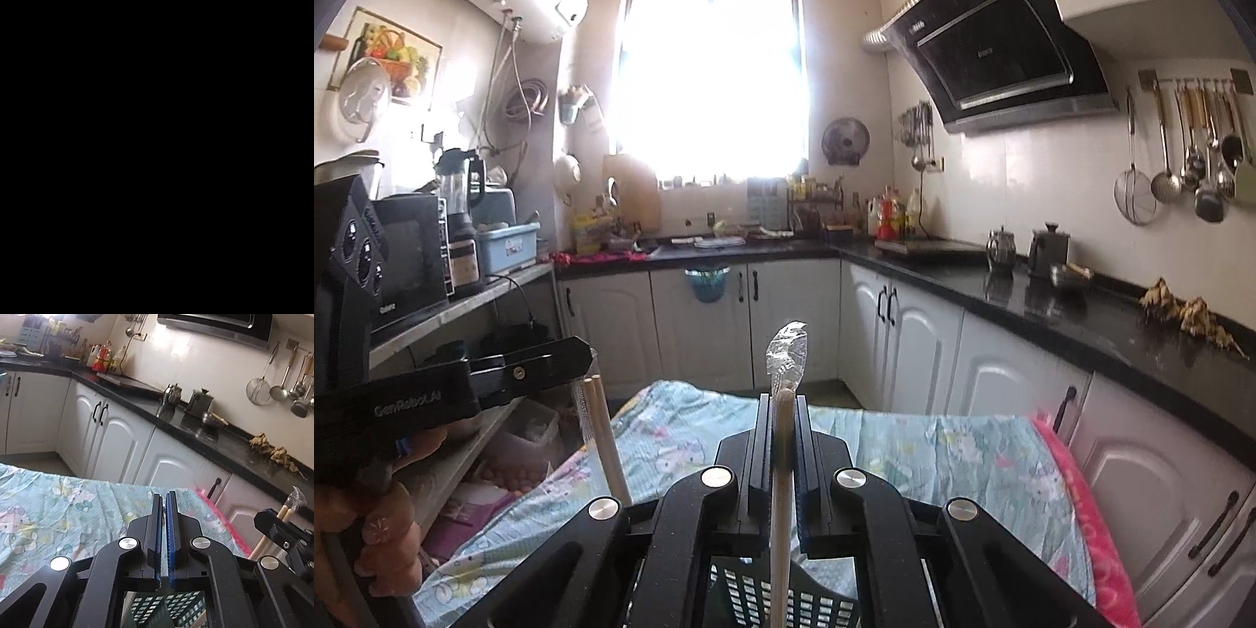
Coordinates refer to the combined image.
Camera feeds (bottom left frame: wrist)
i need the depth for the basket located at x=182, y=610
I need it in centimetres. 30.0
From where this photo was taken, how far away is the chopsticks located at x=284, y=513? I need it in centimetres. 15.7
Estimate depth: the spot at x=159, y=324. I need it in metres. 1.473
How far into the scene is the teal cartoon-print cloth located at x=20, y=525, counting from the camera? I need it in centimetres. 37.3
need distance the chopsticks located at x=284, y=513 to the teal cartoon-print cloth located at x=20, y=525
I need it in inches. 17.7
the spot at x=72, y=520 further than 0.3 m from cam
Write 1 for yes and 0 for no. 1
